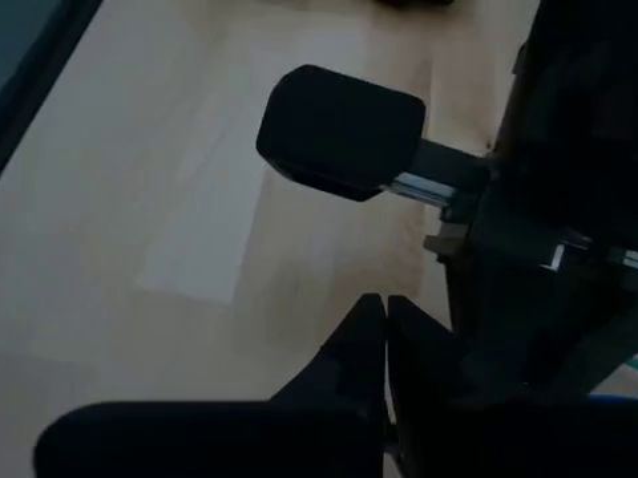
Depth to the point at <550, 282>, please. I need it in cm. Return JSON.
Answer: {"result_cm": 11.8}
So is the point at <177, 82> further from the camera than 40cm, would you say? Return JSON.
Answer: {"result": false}
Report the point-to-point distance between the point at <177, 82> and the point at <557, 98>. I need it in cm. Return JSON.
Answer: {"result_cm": 21.4}
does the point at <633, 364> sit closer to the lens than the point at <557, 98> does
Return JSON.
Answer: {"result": false}
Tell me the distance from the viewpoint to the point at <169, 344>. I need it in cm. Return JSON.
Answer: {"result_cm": 18.9}
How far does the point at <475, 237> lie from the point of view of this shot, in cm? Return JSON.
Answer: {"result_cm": 11.4}
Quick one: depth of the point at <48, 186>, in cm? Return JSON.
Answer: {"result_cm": 21.2}
